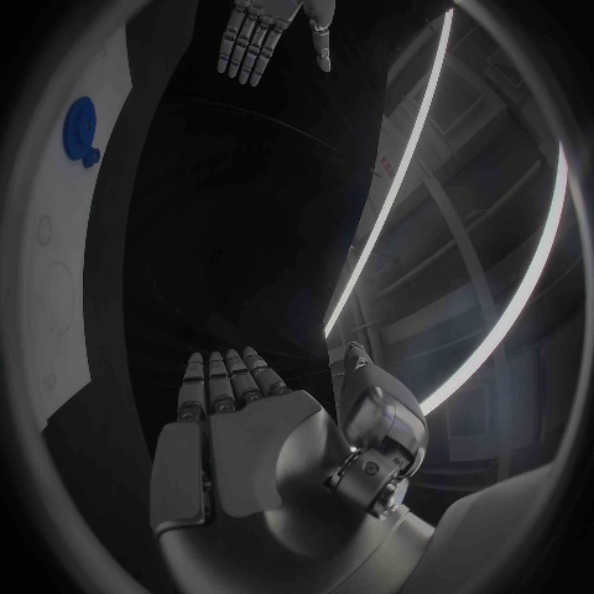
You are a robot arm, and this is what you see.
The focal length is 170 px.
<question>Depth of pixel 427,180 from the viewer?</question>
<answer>Estimated at 1.58 metres.</answer>
